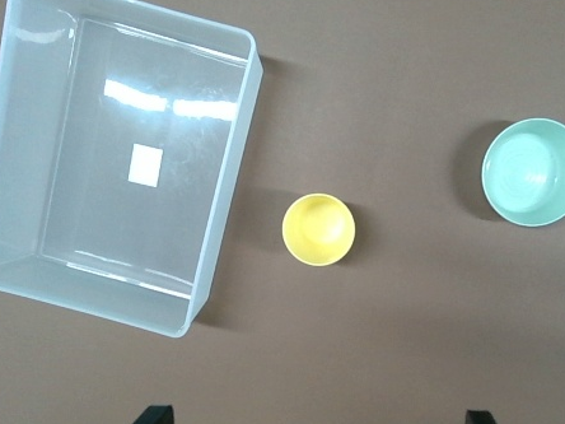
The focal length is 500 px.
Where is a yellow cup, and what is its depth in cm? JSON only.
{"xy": [317, 223], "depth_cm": 59.9}
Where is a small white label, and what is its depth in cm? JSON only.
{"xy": [145, 163], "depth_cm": 59.2}
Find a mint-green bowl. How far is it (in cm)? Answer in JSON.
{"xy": [535, 163], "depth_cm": 58.9}
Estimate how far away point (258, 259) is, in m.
0.610
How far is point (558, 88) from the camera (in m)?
0.580
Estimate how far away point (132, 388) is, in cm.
63.3
